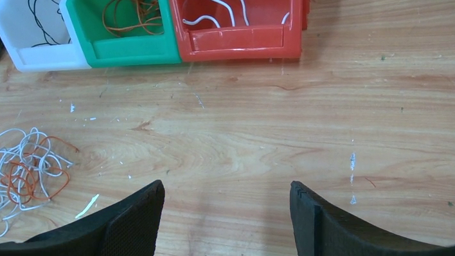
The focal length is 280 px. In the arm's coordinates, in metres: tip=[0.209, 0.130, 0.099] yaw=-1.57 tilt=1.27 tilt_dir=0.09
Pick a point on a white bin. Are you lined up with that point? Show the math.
White bin: pixel (41, 53)
Spot straight below the gripper: (262, 216)
Offset right in the image ≈ -0.260 m
Offset up in the image ≈ 0.200 m
Image right, in the arm's axes = (cos(yaw), sin(yaw)) = (cos(-1.57), sin(-1.57)) = (0.001, -1.000)
Image up, in the arm's axes = (-sin(yaw), cos(yaw)) = (1.000, 0.001)
Move = offset right · image right + offset up · image up = -0.260 · (0.001, -1.000) + 0.200 · (1.000, 0.001) = (0.200, 0.260) m
Goal = tip + move = (0.209, 0.130) + (0.200, 0.260) = (0.409, 0.390) m
Distance to move = √(0.200² + 0.260²) = 0.328 m
Lined up (within 0.02 m)? 0.328 ≥ 0.02, so no
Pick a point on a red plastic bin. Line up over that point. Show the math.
Red plastic bin: pixel (266, 38)
Spot straight below the gripper: (262, 216)
Offset right in the image ≈ 0.016 m
Offset up in the image ≈ 0.150 m
Image right, in the arm's axes = (cos(yaw), sin(yaw)) = (cos(-1.57), sin(-1.57)) = (0.001, -1.000)
Image up, in the arm's axes = (-sin(yaw), cos(yaw)) = (1.000, 0.001)
Move = offset right · image right + offset up · image up = 0.016 · (0.001, -1.000) + 0.150 · (1.000, 0.001) = (0.150, -0.016) m
Goal = tip + move = (0.209, 0.130) + (0.150, -0.016) = (0.359, 0.114) m
Distance to move = √(0.150² + (-0.016)²) = 0.151 m
Lined up to begin with (within 0.02 m)? 0.151 ≥ 0.02, so no
